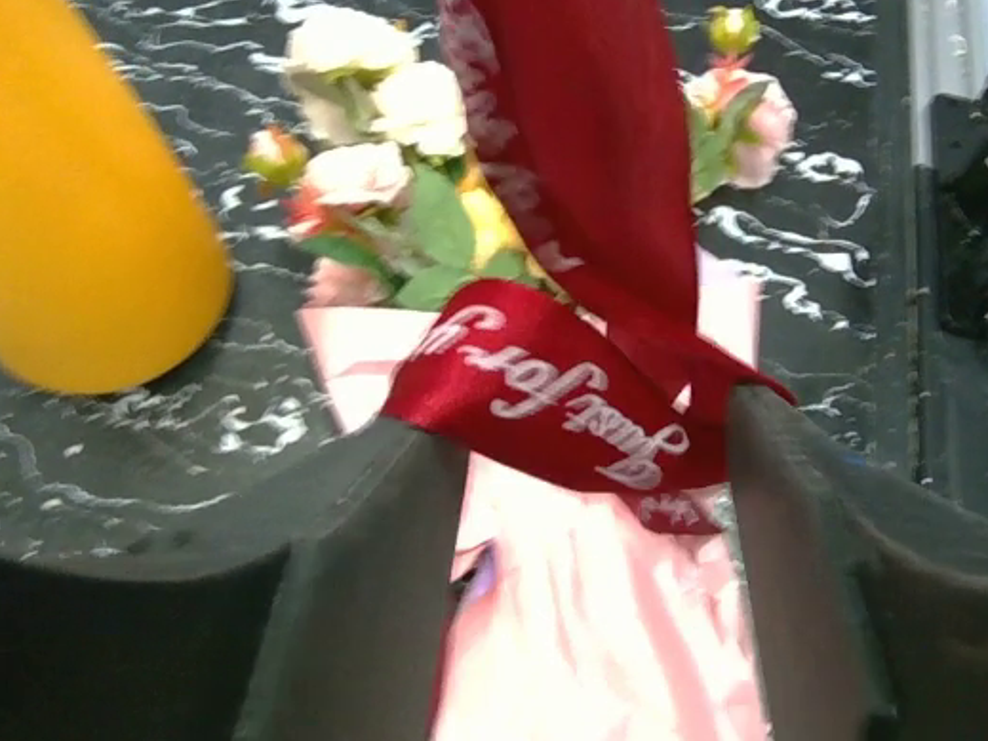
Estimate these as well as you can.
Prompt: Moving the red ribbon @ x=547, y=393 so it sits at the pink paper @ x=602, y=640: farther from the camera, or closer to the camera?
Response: Farther

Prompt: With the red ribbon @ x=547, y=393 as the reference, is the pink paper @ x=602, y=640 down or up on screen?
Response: Down

